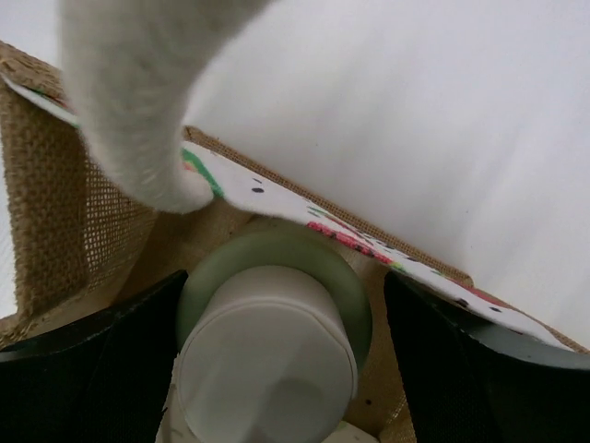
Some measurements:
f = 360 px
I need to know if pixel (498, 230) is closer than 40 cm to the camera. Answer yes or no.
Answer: Yes.
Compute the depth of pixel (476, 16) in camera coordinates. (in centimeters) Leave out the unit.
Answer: 22.9
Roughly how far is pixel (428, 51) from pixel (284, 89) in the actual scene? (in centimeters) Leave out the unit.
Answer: 9.6
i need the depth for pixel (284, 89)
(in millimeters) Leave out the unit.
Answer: 230
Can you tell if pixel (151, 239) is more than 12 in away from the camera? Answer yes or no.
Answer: No.
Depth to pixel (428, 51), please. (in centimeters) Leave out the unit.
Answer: 23.0
